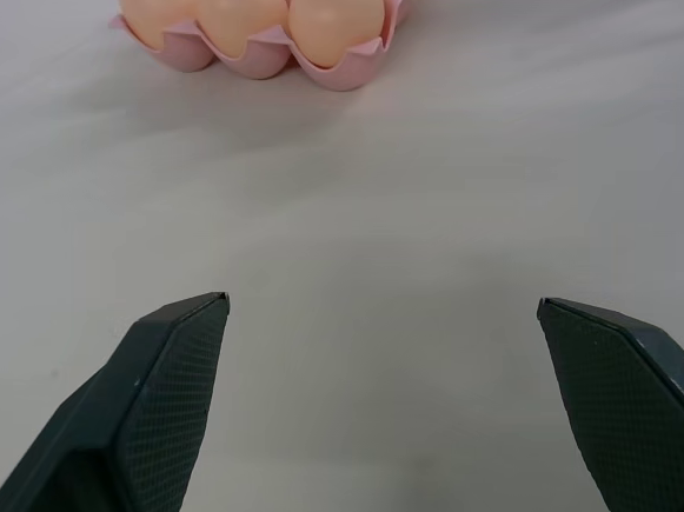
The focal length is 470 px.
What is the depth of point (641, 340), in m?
0.071
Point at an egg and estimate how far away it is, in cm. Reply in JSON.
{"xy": [326, 25], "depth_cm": 18.6}
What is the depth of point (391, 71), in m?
0.220
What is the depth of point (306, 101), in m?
0.217
